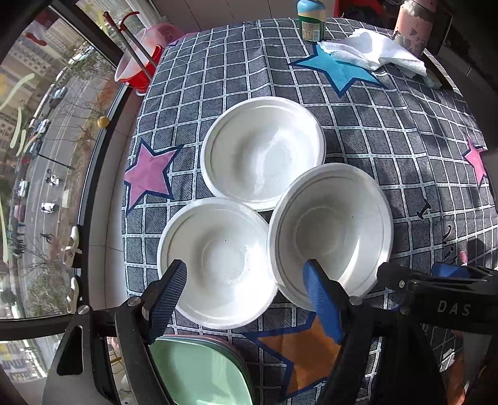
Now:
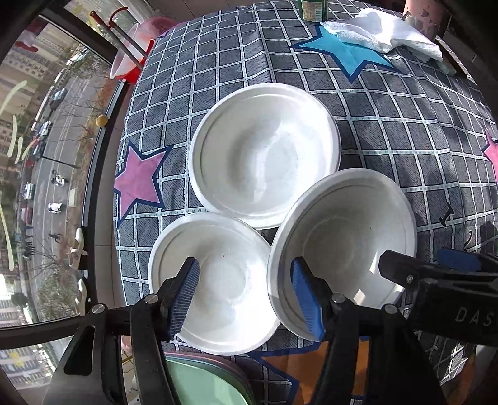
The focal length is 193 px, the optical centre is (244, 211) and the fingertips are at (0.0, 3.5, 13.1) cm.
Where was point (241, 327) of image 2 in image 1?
[240, 303]
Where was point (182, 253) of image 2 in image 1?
[188, 239]
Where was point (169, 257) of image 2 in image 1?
[176, 242]
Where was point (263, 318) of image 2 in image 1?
[260, 293]
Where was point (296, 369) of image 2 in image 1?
[290, 350]
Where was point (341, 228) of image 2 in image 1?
[327, 217]
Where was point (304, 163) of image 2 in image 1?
[296, 162]
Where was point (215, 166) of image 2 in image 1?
[223, 163]
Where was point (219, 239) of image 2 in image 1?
[222, 226]
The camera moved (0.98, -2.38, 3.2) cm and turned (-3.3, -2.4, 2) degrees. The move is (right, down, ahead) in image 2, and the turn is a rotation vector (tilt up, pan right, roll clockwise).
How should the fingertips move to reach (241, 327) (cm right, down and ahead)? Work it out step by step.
Match in image 1: (240, 303)
Lens distortion: too large to triangulate
Estimated depth ≈ 15.8 cm
Right of the camera ≈ -0.3 cm
Down from the camera ≈ 10.9 cm
From the fingertips = (right, down, depth) − fingertips = (-0.3, 10.9, 15.8) − (0.0, 3.5, 13.1) = (-0.3, 7.4, 2.7) cm
Would closing now pinch that exact spot? no
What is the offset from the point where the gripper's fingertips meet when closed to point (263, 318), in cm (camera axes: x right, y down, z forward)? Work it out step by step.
Match in image 1: (260, 293)
Lens distortion: too large to triangulate
Estimated depth ≈ 14.5 cm
Right of the camera ≈ 1.6 cm
Down from the camera ≈ 9.0 cm
From the fingertips = (right, down, depth) − fingertips = (1.6, 9.0, 14.5) − (0.0, 3.5, 13.1) = (1.6, 5.5, 1.4) cm
Would closing now pinch that exact spot? no
